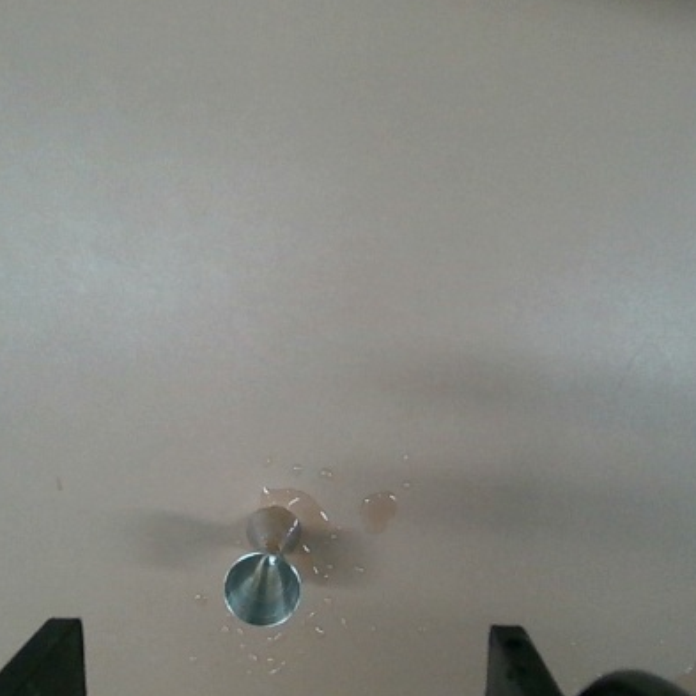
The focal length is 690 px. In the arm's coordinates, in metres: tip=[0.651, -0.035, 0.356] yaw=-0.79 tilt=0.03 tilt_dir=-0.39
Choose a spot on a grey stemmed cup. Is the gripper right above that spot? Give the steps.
Grey stemmed cup: at (264, 583)
Going straight down, the gripper lands at: (302, 444)
Gap right in the picture: about -0.024 m
Gap up in the picture: about -0.071 m
Picture right, in the arm's axes = (cos(yaw), sin(yaw)) = (cos(-0.79), sin(-0.79)) = (0.704, -0.710)
Picture up, in the arm's axes = (-sin(yaw), cos(yaw)) = (0.710, 0.704)
Move = gap right * picture right + gap up * picture up = -0.024 * (0.704, -0.710) + (-0.071) * (0.710, 0.704) = (-0.067, -0.033) m
Target = tip + move = (0.651, -0.035) + (-0.067, -0.033) = (0.584, -0.068) m
Length of the move = sqrt((-0.067)^2 + (-0.033)^2) = 0.075 m
Lined up (within 0.02 m)? 0.075 >= 0.02, so no
